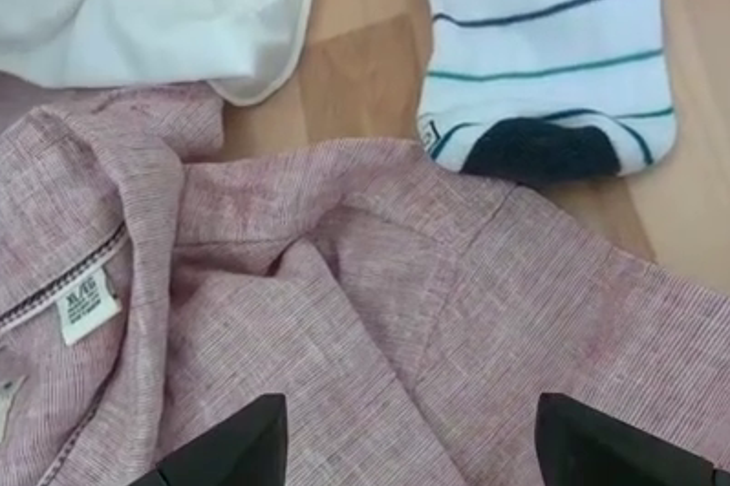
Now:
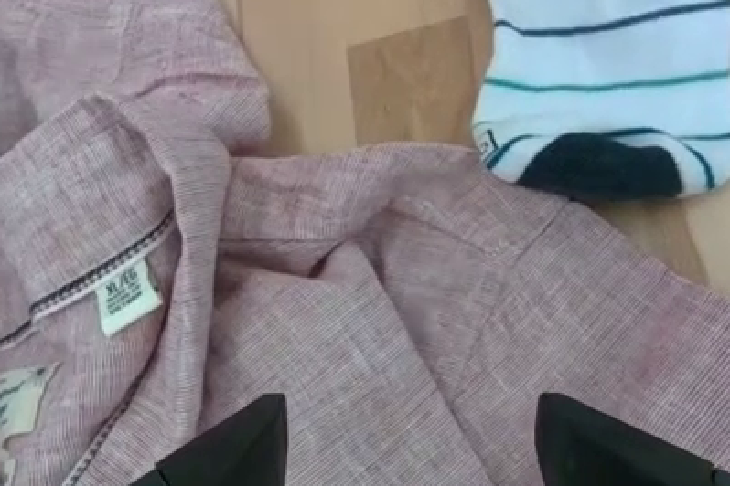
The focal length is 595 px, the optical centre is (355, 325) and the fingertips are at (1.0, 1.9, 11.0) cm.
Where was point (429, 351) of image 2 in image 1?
[387, 342]
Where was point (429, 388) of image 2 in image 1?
[387, 377]
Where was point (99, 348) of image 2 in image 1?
[61, 357]
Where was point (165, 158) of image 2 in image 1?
[112, 167]
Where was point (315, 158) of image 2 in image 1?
[263, 159]
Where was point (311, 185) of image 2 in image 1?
[261, 186]
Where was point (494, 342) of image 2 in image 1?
[451, 329]
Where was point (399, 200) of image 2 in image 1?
[350, 195]
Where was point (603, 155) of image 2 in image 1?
[540, 138]
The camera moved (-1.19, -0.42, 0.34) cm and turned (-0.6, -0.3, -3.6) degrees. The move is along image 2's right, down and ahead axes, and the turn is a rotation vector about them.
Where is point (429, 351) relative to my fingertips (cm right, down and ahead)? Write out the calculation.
Match in image 1: (387, 342)
Lens distortion: small
Without the rotation = (387, 342) rotated by (0.6, 0.3, 3.6) degrees = (389, 338)
Parallax in x = 389 - 429 = -40 px
Pixels from centre = 389 - 355 = 34 px
Depth = (focal length · move right - pixels from centre · move ahead) / parallax = (595 · (-1.19) - 34 · 0.34) / (-40) = (-708.05 - 11.56) / (-40) = -719.61 / (-40) = 18.0 cm
Right of the camera = (x - centre x) · depth / focal length = (429 - 355) · 18.0 / 595 = 2.2 cm
Down from the camera = (y - centre y) · depth / focal length = (351 - 325) · 18.0 / 595 = 0.8 cm
Offset = (right, down, depth) - fingertips = (2.2, 0.8, 18.0) - (1.0, 1.9, 11.0) = (1.2, -1.1, 7.0) cm
Between the fingers? no
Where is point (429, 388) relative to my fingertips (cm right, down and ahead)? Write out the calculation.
Match in image 1: (387, 377)
Lens distortion: small
Without the rotation = (387, 377) rotated by (0.6, 0.3, 3.6) degrees = (387, 373)
Parallax in x = 387 - 429 = -42 px
Pixels from centre = 387 - 355 = 32 px
Depth = (focal length · move right - pixels from centre · move ahead) / parallax = (595 · (-1.19) - 32 · 0.34) / (-42) = (-708.05 - 10.88) / (-42) = -718.93 / (-42) = 17.1 cm
Right of the camera = (x - centre x) · depth / focal length = (429 - 355) · 17.1 / 595 = 2.1 cm
Down from the camera = (y - centre y) · depth / focal length = (388 - 325) · 17.1 / 595 = 1.8 cm
Offset = (right, down, depth) - fingertips = (2.1, 1.8, 17.1) - (1.0, 1.9, 11.0) = (1.1, -0.1, 6.1) cm
Between the fingers? no
